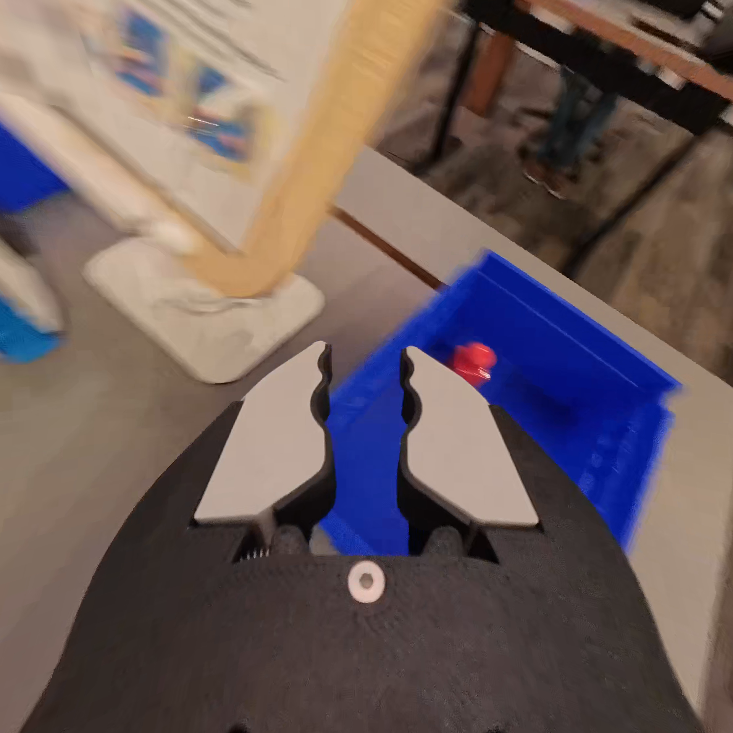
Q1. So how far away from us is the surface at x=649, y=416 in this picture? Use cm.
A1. roughly 27.0 cm

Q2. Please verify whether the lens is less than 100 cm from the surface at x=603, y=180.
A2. nope

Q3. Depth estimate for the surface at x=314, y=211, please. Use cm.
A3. roughly 15.2 cm

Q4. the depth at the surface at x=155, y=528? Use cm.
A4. roughly 6.1 cm

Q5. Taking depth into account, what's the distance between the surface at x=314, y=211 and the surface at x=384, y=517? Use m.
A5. roughly 0.257 m

